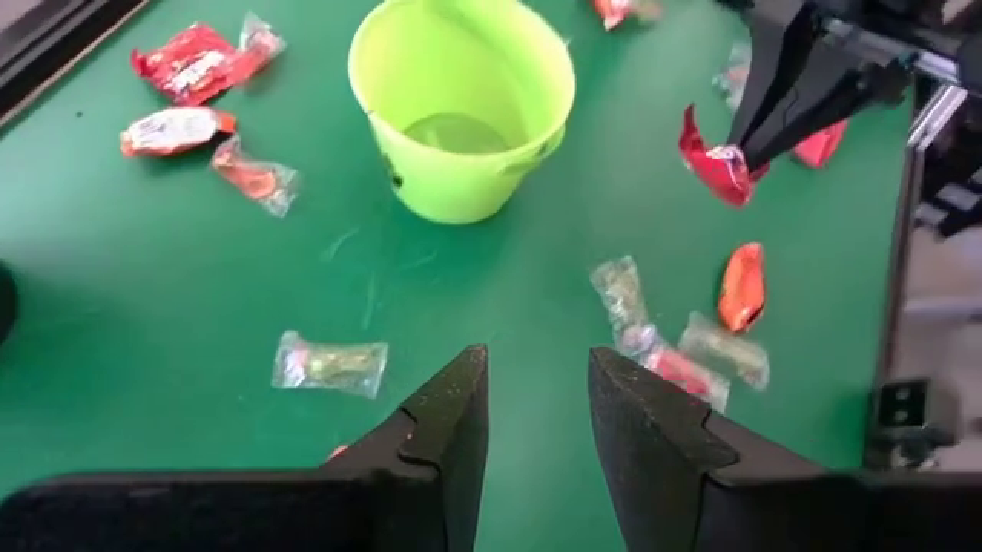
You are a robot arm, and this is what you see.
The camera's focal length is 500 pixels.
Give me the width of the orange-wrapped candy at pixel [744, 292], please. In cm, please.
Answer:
3.5 centimetres
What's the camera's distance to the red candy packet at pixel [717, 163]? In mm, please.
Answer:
257 millimetres
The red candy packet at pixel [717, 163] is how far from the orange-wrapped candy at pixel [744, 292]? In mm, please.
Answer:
185 millimetres
